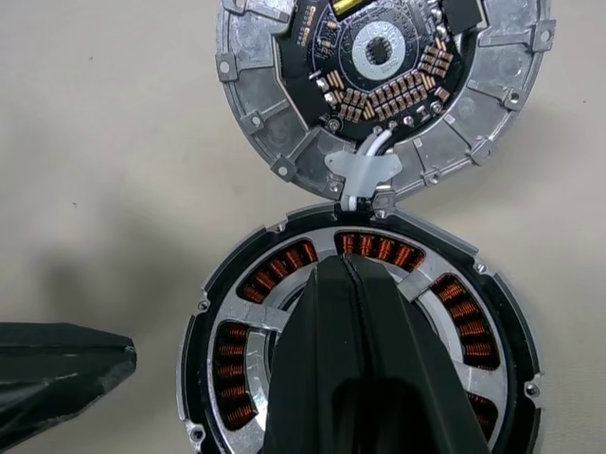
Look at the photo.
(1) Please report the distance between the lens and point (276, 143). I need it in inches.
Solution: Along the camera's viewing axis, point (276, 143) is 4.4in out.
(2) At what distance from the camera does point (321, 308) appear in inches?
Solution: Point (321, 308) sits 2.7in from the camera.
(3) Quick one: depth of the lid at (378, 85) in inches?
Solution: The lid at (378, 85) is at a depth of 4.2in.
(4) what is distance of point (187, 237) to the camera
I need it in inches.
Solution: Point (187, 237) is at a depth of 6.2in.
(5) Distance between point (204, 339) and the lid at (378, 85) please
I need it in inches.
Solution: From point (204, 339) to the lid at (378, 85) it is 3.5in.
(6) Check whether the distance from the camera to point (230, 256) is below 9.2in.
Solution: yes
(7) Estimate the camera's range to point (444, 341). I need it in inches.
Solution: The estimated depth of point (444, 341) from the camera is 4.1in.
